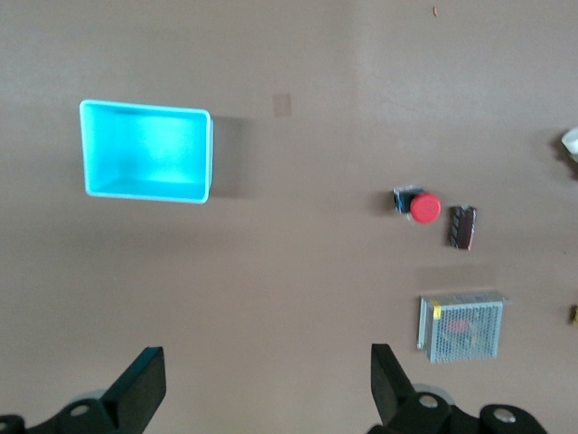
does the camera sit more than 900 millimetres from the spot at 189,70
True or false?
False
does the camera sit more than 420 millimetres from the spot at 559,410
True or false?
True
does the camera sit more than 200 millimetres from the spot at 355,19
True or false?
True
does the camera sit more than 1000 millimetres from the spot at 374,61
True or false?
False
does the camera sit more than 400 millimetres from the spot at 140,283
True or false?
True
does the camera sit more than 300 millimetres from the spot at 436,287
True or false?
True
